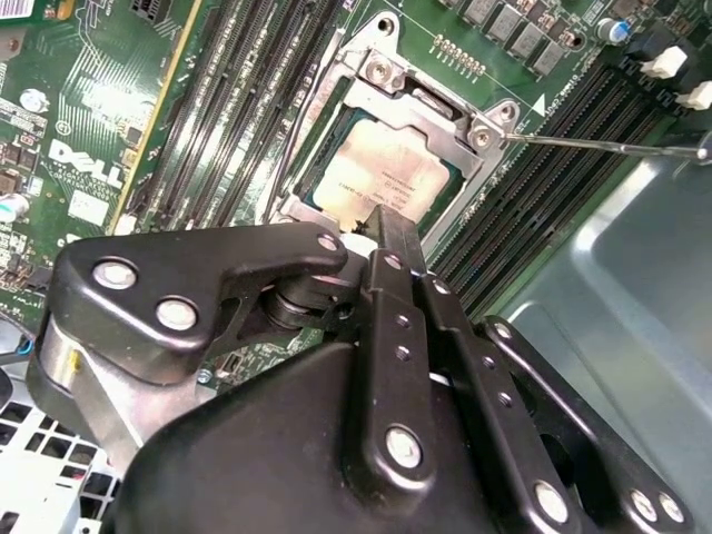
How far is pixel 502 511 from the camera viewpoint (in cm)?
6.6

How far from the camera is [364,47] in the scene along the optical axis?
0.491 ft

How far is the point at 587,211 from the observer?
192mm

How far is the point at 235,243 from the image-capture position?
0.307 feet

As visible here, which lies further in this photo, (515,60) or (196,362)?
(515,60)

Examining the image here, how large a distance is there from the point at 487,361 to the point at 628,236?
0.399ft

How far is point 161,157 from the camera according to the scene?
16.3 cm

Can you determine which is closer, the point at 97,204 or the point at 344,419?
the point at 344,419

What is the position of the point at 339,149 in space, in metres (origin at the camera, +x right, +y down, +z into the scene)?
(-0.005, -0.042, 0.162)

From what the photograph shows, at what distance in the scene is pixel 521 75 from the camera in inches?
6.31

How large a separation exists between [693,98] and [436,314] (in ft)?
0.422

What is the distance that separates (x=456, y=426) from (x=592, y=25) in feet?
0.489

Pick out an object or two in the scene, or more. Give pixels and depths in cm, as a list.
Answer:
- cpu [384,167]: 16.7 cm

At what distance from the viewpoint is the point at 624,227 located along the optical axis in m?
0.182

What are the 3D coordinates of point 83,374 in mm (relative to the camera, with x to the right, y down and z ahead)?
(-43, 17, 69)

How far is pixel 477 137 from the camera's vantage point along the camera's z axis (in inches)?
6.50

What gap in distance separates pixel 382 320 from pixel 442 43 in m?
0.111

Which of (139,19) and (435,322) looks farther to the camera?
(139,19)
